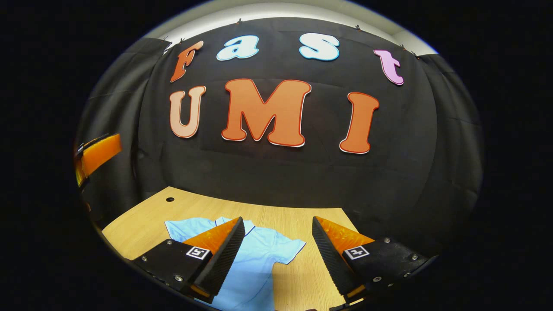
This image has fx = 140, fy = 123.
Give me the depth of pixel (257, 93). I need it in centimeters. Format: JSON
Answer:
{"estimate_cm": 52.3}
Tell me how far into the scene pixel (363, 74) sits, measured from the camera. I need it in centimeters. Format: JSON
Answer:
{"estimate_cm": 46.7}
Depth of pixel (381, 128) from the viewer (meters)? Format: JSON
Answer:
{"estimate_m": 0.515}
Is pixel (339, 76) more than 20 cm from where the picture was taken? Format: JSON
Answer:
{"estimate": true}
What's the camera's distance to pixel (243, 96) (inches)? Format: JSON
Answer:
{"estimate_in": 20.8}
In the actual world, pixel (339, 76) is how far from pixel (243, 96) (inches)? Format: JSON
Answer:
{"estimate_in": 18.1}
